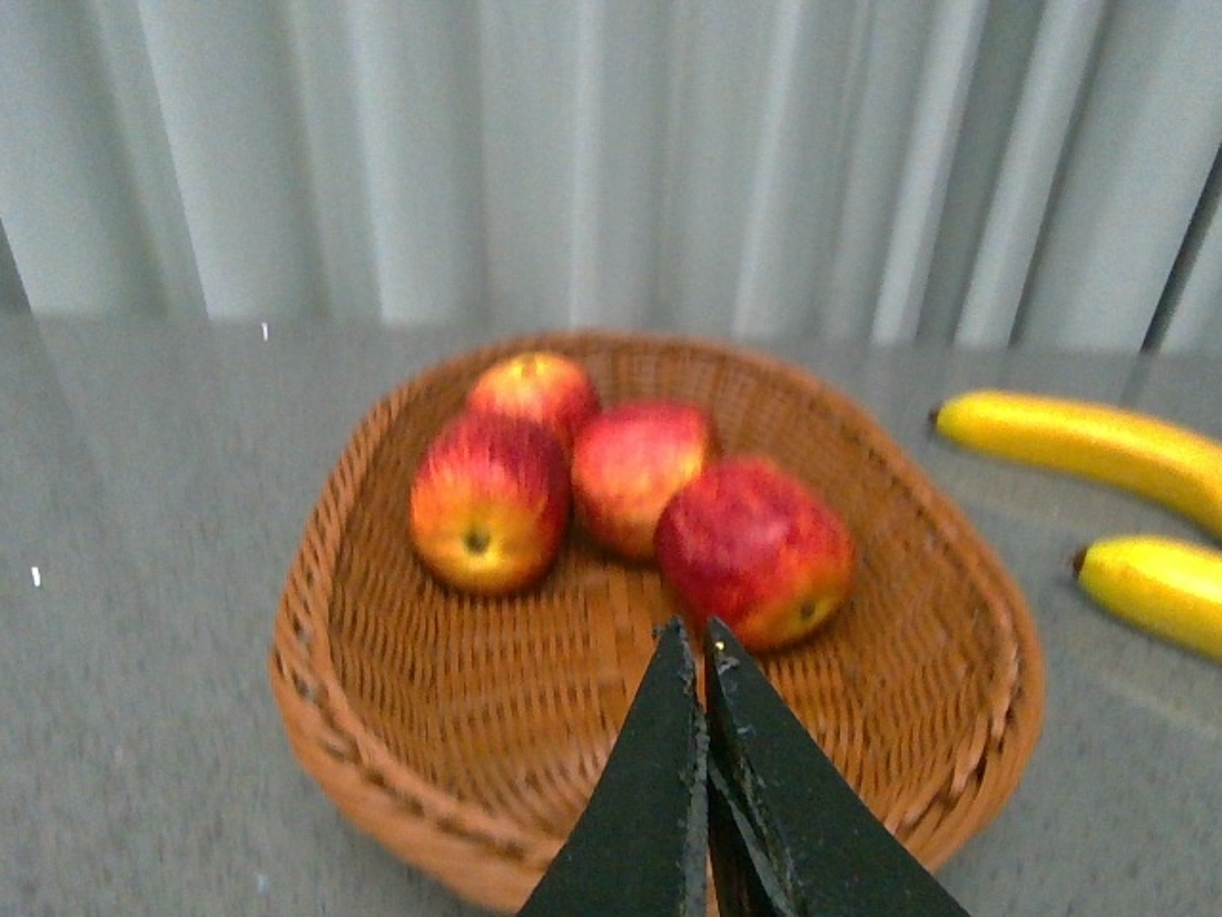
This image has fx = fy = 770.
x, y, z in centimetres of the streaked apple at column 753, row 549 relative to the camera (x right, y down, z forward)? 5.0, 2.8, 26.5
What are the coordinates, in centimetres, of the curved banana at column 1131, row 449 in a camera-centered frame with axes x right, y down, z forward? 29.7, -1.1, 43.1
